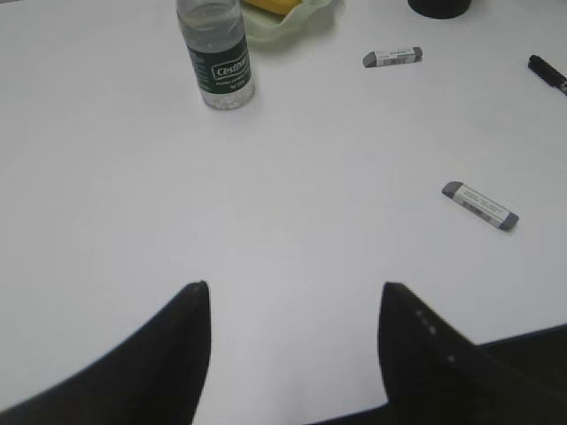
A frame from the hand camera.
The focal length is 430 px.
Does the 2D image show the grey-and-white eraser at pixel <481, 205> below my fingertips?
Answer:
No.
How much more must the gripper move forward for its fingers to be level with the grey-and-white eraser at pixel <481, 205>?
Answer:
Counting only the direction the gripper points, the grey-and-white eraser at pixel <481, 205> is ahead of the jaw tips by 10.1 in.
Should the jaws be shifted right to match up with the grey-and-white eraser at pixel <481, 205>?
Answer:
yes
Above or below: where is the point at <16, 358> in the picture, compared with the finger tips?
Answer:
In the picture, the point at <16, 358> is below the finger tips.
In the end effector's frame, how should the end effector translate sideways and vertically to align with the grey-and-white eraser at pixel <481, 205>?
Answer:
In the gripper's own frame, pointing the fingers straight at the grey-and-white eraser at pixel <481, 205> calls for a shift of 6.7 in right and 2.9 in down.
